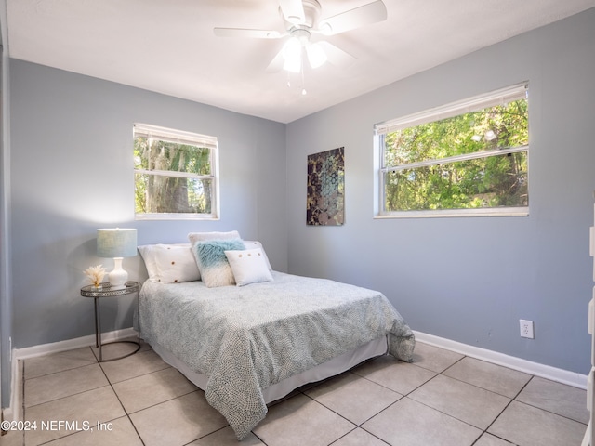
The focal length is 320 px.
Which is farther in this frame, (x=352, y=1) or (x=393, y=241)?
(x=393, y=241)

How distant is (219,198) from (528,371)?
10.4 ft

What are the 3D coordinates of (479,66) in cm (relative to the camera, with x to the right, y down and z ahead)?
(142, -122, 253)

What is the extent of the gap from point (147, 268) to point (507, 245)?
301 centimetres

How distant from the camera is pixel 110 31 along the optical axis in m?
2.23

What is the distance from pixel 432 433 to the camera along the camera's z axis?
165 centimetres

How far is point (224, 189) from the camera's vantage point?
374 centimetres

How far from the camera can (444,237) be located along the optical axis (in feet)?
9.01

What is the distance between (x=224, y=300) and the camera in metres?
2.21

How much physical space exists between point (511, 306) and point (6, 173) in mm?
3643

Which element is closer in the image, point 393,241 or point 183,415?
point 183,415

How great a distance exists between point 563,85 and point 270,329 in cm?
247

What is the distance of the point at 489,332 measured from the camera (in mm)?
2494

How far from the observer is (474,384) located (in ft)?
7.03

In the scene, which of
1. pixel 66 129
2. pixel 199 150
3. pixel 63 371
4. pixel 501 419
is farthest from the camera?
pixel 199 150

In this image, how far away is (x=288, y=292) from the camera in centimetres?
245

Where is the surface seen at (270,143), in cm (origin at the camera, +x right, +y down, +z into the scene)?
(-35, -102, 416)

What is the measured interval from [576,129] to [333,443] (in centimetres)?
240

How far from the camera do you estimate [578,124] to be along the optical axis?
6.86 feet

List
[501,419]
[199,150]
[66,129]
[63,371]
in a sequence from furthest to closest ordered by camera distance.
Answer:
[199,150], [66,129], [63,371], [501,419]

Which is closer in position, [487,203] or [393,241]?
[487,203]

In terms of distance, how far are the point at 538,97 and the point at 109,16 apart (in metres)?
2.92

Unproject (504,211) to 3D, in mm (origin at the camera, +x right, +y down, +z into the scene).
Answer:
(1587, -89, 2486)
